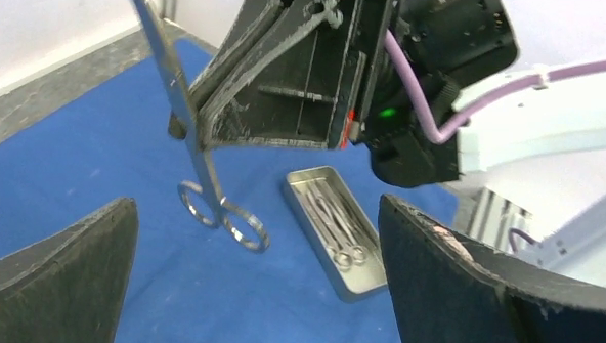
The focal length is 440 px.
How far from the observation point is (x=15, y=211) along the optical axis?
20.06 inches

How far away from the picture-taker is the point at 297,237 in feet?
2.038

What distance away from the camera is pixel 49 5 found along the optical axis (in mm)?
647

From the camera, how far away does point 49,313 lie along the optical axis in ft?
0.272

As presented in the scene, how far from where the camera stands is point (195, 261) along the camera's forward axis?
546 millimetres

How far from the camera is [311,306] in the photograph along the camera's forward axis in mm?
558

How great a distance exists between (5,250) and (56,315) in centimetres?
49.2

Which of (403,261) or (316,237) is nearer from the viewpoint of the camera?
(403,261)

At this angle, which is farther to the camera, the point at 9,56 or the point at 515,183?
the point at 515,183

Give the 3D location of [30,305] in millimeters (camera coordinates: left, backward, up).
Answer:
(49, -75, -24)

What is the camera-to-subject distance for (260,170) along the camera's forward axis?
0.678 meters

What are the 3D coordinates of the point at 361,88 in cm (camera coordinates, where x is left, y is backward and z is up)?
(-2.9, -22.5, 4.2)

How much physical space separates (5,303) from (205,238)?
0.515 m

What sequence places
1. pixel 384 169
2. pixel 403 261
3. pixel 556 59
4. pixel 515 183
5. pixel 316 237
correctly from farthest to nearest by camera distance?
pixel 515 183 → pixel 556 59 → pixel 316 237 → pixel 384 169 → pixel 403 261

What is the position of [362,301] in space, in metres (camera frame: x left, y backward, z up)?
(-0.075, -0.589, -0.167)

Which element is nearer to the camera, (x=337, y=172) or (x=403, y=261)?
(x=403, y=261)

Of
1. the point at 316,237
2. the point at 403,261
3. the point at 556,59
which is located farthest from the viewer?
the point at 556,59

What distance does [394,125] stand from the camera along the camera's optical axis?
0.311m

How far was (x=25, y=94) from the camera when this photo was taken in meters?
0.634

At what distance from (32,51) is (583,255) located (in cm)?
78.0

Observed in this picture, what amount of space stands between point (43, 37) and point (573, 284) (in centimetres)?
78.6

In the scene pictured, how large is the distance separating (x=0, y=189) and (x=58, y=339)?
546 mm

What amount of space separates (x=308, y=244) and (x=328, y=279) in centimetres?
5.4
